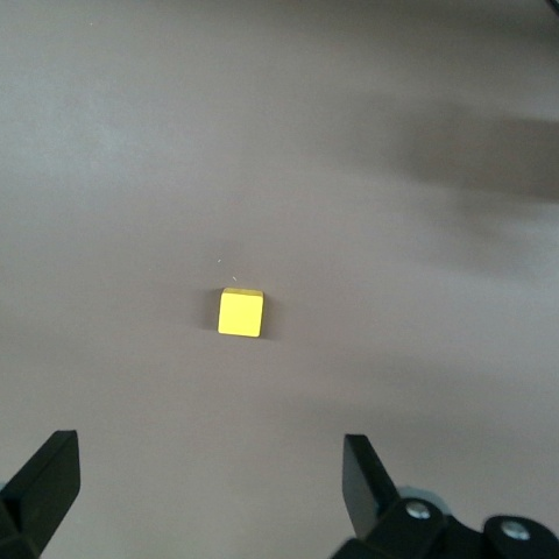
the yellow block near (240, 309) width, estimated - 4.8 cm.
